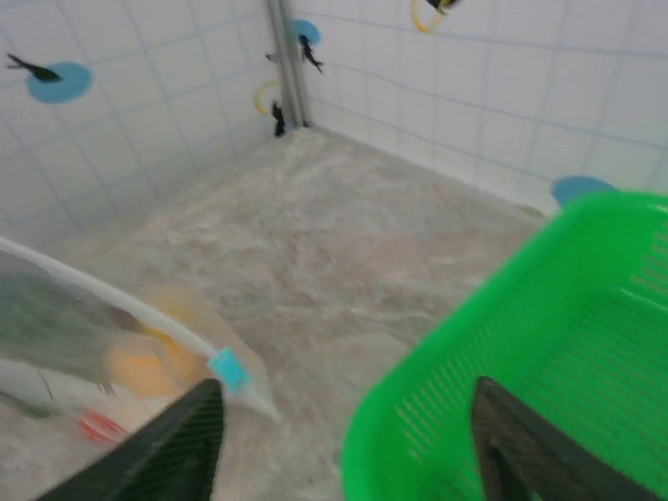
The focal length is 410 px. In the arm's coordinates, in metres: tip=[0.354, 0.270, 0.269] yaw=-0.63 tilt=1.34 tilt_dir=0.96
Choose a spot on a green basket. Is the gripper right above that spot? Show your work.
Green basket: pixel (567, 326)
Where the gripper would land: below the picture
Gap right in the picture ≈ 0.191 m
Gap up in the picture ≈ 0.201 m
Picture right, in the arm's axes = (cos(yaw), sin(yaw)) = (cos(-0.63), sin(-0.63)) = (0.808, -0.589)
Picture up, in the arm's axes = (-sin(yaw), cos(yaw)) = (0.589, 0.808)
Move = gap right × picture right + gap up × picture up = 0.191 × (0.808, -0.589) + 0.201 × (0.589, 0.808) = (0.273, 0.050) m
Goal = tip + move = (0.354, 0.270) + (0.273, 0.050) = (0.627, 0.320) m
Length of the move = √(0.273² + 0.050²) = 0.278 m
Lined up (within 0.02 m)? 0.278 ≥ 0.02, so no
